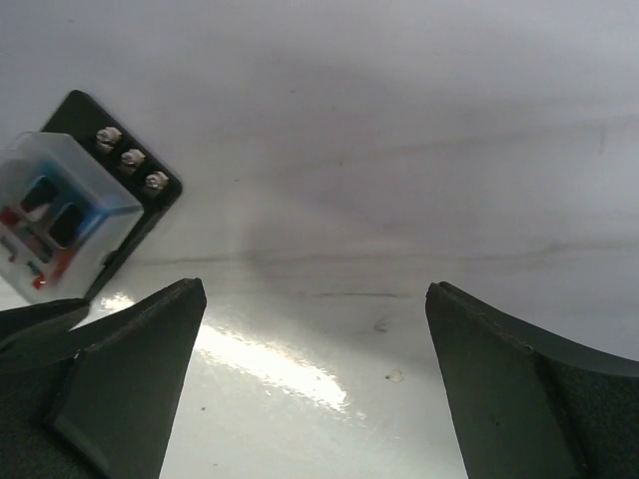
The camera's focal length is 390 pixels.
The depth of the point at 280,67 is 175 millimeters.
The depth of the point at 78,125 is 182 millimeters.
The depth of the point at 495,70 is 165 millimeters.
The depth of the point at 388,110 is 171 millimeters.
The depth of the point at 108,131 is 176 millimeters.
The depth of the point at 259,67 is 176 millimeters.
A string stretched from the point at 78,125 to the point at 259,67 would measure 90 millimeters.
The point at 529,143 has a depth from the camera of 166 millimeters.
